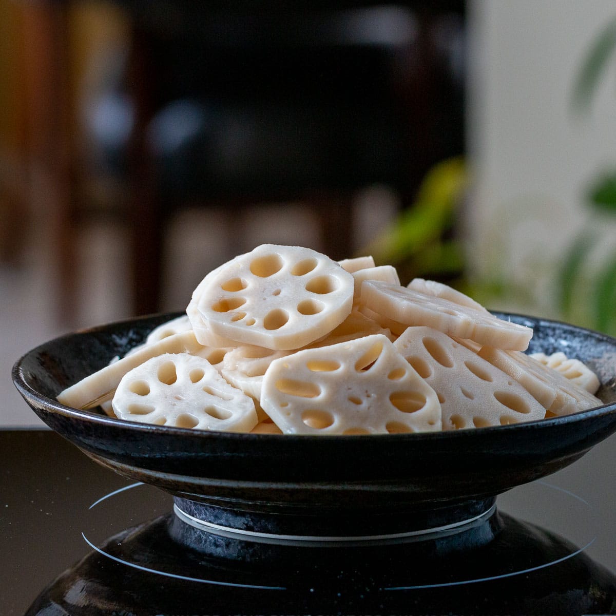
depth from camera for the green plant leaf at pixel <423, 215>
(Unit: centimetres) 112.2cm
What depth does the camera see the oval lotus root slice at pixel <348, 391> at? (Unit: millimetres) 514mm
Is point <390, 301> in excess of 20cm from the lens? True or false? true
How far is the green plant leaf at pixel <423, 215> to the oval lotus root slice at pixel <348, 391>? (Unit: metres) 0.621m
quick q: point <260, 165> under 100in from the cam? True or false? true
